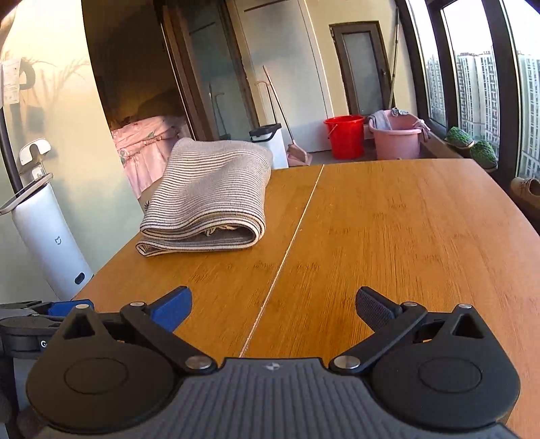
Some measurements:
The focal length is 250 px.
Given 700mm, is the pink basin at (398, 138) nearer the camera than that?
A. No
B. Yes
A.
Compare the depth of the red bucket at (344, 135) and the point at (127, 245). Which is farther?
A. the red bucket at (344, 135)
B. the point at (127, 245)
A.
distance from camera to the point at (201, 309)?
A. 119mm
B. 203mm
B.
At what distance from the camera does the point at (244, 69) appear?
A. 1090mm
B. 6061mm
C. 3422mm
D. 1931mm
D.
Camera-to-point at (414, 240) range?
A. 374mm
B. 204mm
B.
